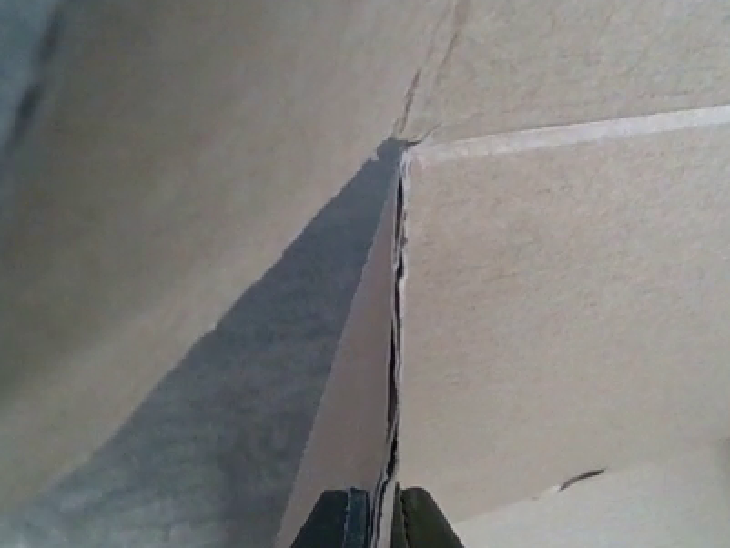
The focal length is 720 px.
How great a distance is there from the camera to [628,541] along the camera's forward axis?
31.6cm

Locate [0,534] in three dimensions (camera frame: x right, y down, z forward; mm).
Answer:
(-144, 103, 281)

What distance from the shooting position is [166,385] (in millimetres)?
323

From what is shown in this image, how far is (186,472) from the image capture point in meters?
0.310

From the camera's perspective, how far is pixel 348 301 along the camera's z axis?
36.4cm

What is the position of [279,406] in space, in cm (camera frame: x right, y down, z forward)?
(-4.0, 6.2, 33.3)

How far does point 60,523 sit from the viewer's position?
0.948 ft

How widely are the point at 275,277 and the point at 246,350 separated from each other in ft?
0.134

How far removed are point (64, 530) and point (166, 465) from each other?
0.046m

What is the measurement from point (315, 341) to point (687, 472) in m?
0.190

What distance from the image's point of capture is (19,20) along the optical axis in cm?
37.4

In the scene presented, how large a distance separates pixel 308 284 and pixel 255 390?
0.061 m

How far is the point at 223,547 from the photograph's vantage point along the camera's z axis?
0.302 m

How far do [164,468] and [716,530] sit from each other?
0.852 ft

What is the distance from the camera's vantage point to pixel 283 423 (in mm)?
330

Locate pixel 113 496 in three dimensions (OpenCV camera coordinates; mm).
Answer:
(-105, 93, 298)

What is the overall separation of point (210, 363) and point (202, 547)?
0.263 ft

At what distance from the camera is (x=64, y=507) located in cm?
29.2
